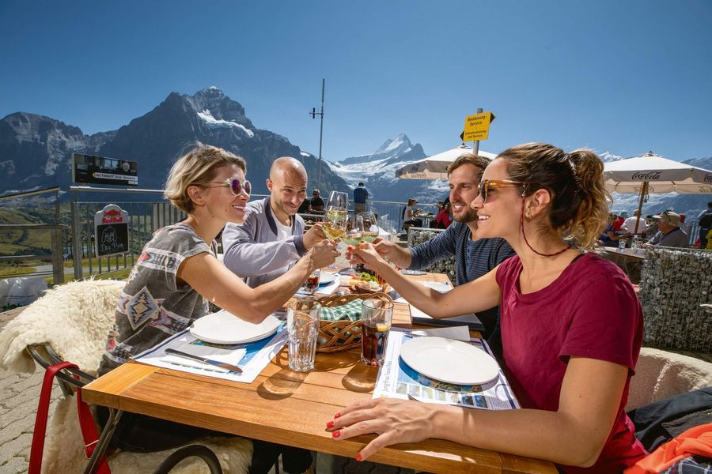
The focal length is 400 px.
For my lab report, what is the width of the wicker bread basket? Use meters. Roughly is fine. -> About 0.19 meters across.
What's the range from the camera to the wicker bread basket? Use meters. Roughly is fine. -> Roughly 1.02 meters.
Length of the paper placemat seen at (227, 352) (longest side)? Use meters. Roughly is fine. -> I'd say 0.36 meters.
how far is it the wicker bread basket seen at (342, 328) to the knife seen at (205, 360)
Use meters. Roughly is fine. -> Roughly 0.34 meters.
The white plate seen at (449, 360) length? Use meters. Roughly is fine. -> It's 0.25 meters long.
